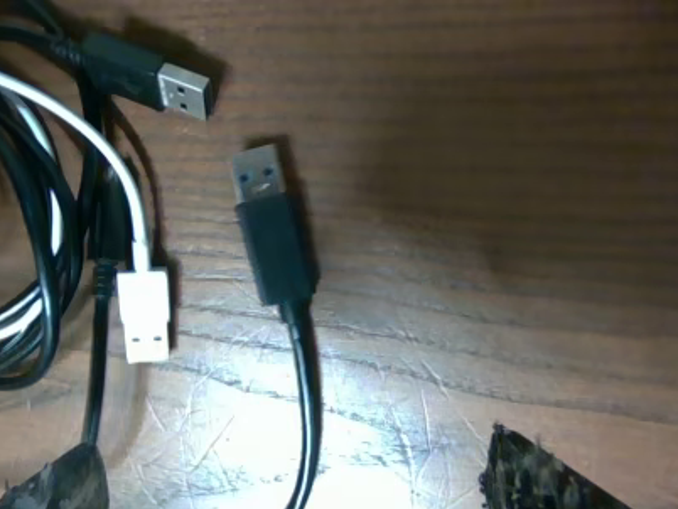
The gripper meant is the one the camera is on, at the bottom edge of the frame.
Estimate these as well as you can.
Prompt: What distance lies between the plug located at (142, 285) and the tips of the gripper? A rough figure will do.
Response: 8cm.

